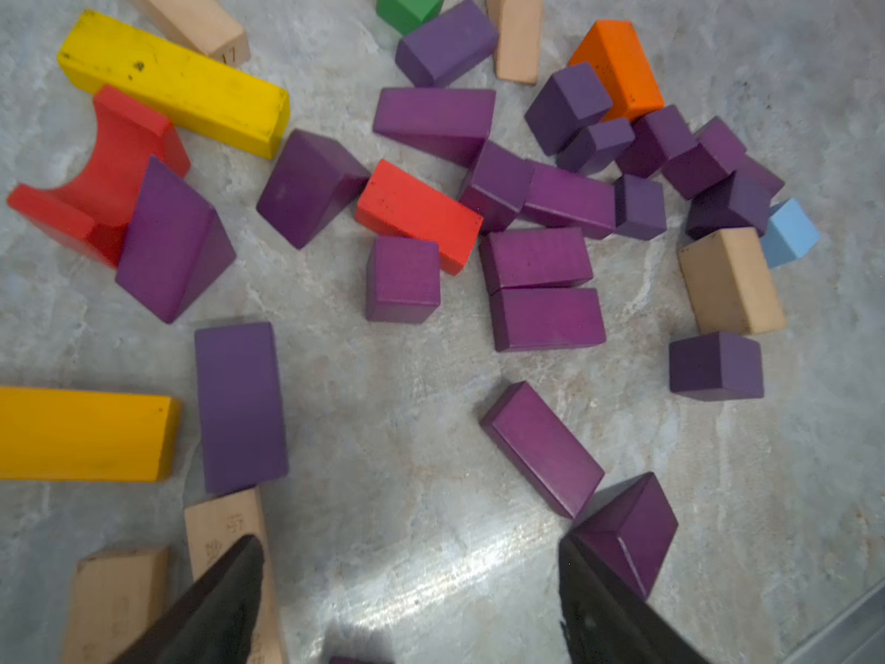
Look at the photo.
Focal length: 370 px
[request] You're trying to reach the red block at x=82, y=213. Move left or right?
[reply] left
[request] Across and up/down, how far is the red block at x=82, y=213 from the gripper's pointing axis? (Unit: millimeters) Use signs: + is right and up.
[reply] [-120, 65]
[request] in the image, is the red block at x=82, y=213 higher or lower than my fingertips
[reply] higher
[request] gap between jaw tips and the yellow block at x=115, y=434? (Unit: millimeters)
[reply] 117
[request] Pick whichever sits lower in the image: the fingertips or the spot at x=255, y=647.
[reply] the spot at x=255, y=647
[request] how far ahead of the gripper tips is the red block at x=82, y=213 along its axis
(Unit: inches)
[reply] 3.0
